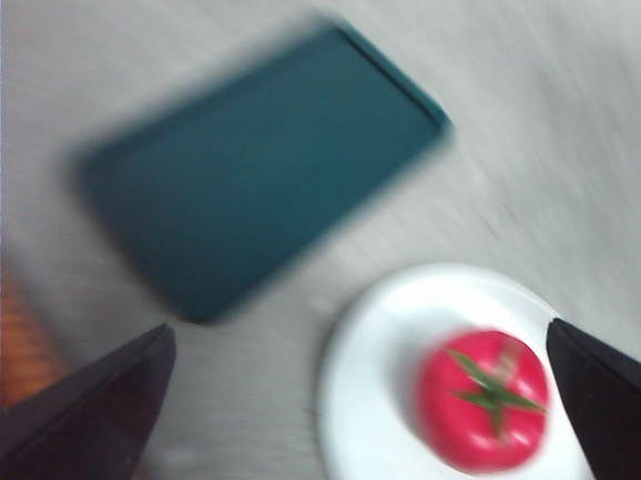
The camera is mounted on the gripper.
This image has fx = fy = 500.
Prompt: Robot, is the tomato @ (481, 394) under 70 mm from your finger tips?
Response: Nope.

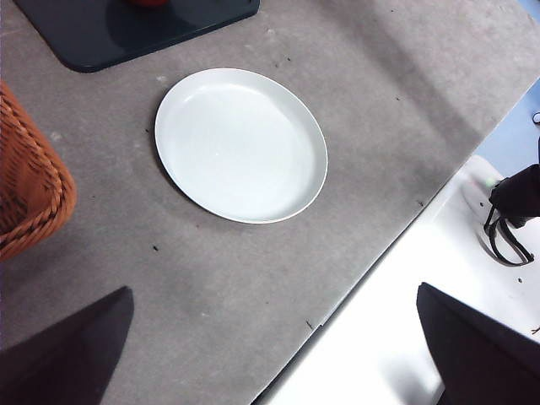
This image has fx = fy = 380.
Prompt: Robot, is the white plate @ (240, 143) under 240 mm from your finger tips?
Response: Nope.

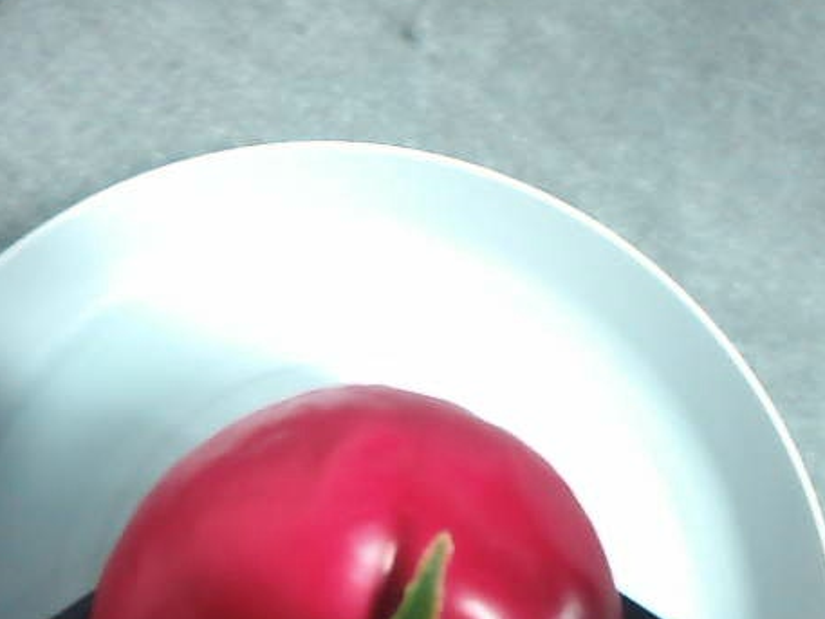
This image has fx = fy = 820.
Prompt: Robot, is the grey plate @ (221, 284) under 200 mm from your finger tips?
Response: Yep.

